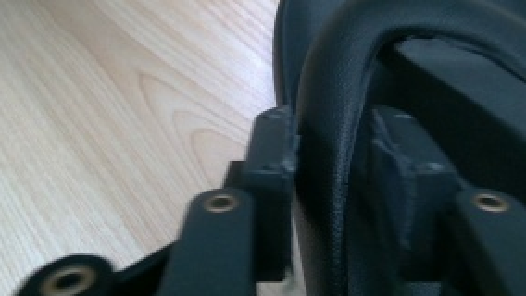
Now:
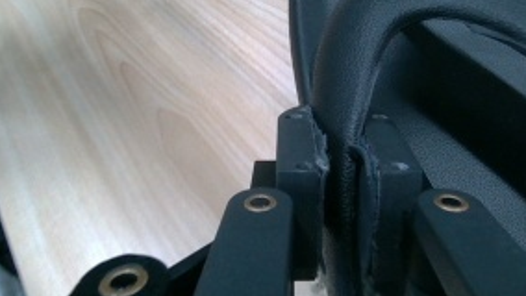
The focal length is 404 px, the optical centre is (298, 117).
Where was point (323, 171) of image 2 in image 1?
on the gripper
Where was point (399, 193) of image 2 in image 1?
on the gripper
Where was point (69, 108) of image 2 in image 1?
out of view
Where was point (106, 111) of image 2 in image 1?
out of view
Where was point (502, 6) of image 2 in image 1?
moved
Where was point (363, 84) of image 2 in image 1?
moved
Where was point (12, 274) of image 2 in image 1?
out of view
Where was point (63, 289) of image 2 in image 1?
out of view
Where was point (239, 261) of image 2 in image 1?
on the gripper
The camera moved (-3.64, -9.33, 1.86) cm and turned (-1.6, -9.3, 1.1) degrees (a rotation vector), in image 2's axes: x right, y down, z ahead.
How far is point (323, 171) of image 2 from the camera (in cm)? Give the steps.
Match in image 1: it moves with the camera, so can't triangulate
Estimated depth ≈ 7.8 cm
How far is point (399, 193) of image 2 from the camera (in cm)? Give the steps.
Match in image 1: it moves with the camera, so can't triangulate
Estimated depth ≈ 7.3 cm
